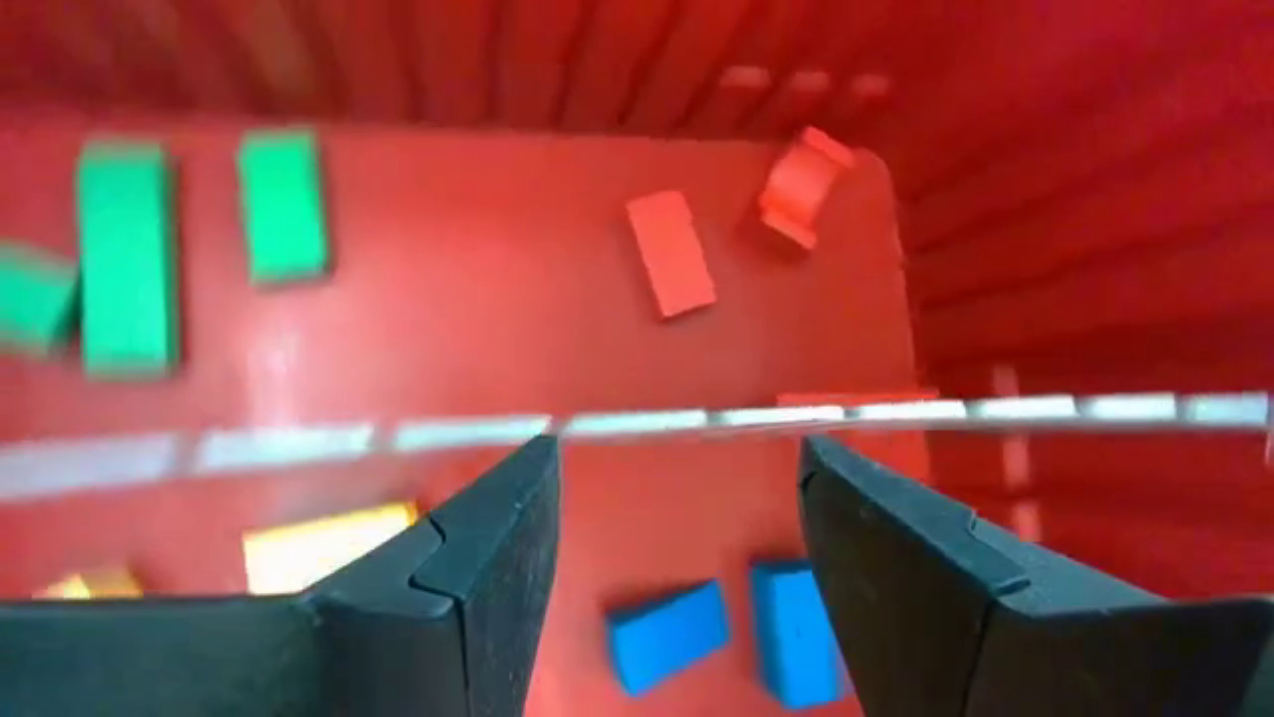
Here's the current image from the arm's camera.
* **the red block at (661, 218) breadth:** 3.0 cm.
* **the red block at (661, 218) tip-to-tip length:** 5.9 cm.
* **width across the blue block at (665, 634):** 3.5 cm.
